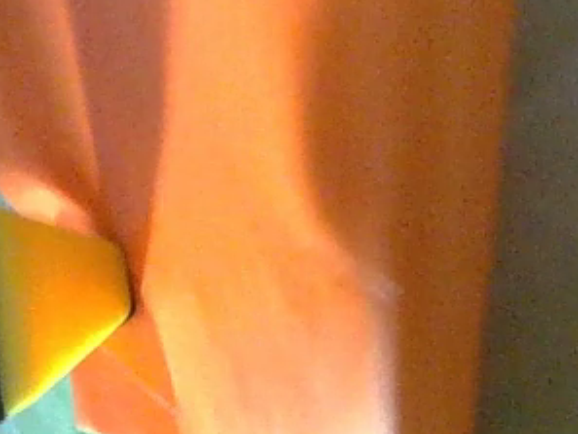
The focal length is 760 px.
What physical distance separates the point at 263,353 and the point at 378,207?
0.122 ft

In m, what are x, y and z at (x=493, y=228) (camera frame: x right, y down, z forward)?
(0.022, 0.001, 0.084)

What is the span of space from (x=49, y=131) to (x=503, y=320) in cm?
10.9

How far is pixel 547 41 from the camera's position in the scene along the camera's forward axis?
74 mm

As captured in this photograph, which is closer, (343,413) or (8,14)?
(343,413)

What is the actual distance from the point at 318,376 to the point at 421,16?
5.3 cm

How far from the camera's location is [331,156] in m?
0.095

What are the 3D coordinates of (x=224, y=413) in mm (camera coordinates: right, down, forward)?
(-11, 34, 129)

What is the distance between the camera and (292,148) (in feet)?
0.329

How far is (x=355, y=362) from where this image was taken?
4.01 inches

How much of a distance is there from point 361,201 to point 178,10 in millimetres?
44

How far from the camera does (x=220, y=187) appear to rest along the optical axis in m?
0.117

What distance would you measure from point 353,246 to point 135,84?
5.4 cm

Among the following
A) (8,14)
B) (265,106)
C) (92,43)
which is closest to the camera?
(265,106)

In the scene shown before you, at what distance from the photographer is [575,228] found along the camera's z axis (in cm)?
7.6

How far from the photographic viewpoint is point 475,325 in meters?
0.089

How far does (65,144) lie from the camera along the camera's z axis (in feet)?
0.509

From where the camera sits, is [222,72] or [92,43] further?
[92,43]

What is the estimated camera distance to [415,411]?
0.314 ft

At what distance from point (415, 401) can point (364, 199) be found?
0.086 feet

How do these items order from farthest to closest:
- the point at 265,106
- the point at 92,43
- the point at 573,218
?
the point at 92,43 > the point at 265,106 > the point at 573,218

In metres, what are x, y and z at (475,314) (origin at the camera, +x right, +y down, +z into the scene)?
(0.022, 0.011, 0.089)
